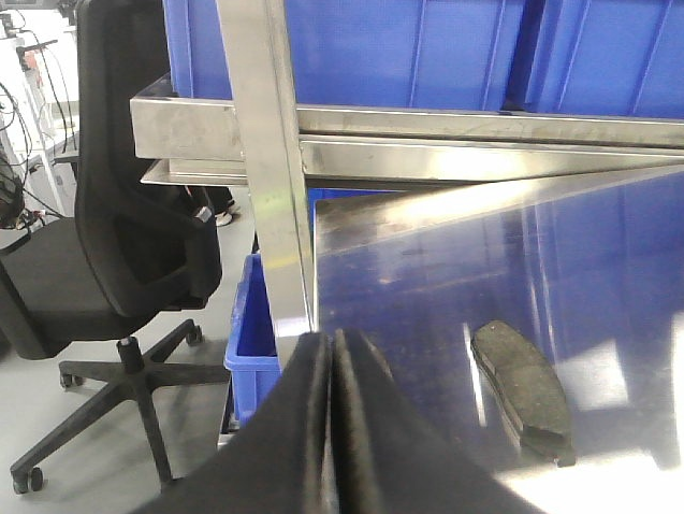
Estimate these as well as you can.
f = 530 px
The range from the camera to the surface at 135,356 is 1283 mm.
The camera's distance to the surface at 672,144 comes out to 662 mm.
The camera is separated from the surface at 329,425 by 112 mm.
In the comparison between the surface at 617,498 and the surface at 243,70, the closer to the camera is the surface at 617,498.
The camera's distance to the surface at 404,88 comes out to 694 mm.
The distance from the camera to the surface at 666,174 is 601 mm.
